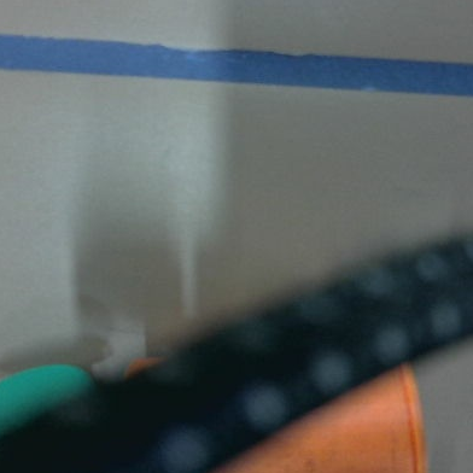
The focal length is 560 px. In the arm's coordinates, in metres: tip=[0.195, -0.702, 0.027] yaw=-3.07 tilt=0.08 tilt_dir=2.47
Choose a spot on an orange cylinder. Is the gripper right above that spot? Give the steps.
Orange cylinder: pixel (356, 448)
Going straight down, the gripper lands at: (310, 412)
Offset right in the image ≈ 0.012 m
Offset up in the image ≈ -0.008 m
Image right, in the arm's axes = (cos(yaw), sin(yaw)) = (cos(-3.07), sin(-3.07)) = (-0.997, -0.072)
Image up, in the arm's axes = (-sin(yaw), cos(yaw)) = (0.072, -0.997)
Move = offset right · image right + offset up · image up = 0.012 · (-0.997, -0.072) + (-0.008) · (0.072, -0.997) = (-0.013, 0.007) m
Target = tip + move = (0.195, -0.702) + (-0.013, 0.007) = (0.182, -0.695) m
Length of the move = √((-0.013)² + 0.007²) = 0.015 m
Lined up (within 0.02 m)? 0.015 < 0.02, so yes
